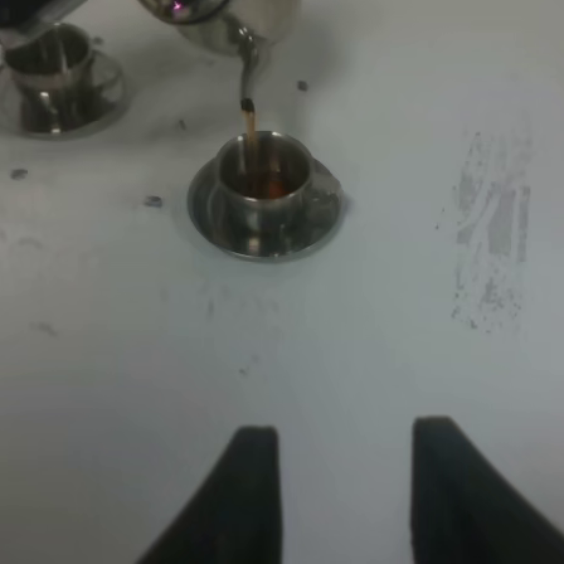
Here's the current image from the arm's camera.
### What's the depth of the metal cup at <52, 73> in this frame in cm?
51.1 cm

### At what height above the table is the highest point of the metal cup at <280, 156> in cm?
4.2 cm

